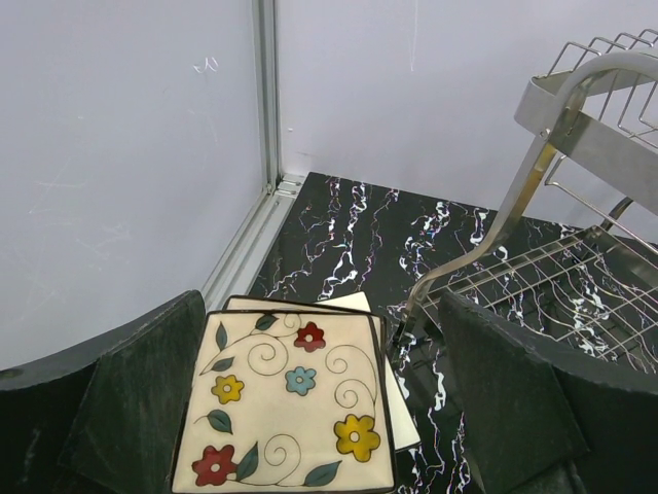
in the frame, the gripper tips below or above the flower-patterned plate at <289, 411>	above
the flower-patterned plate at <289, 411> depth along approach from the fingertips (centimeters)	6.4
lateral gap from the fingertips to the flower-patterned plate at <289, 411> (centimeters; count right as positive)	-4.2
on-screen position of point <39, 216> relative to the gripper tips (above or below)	above
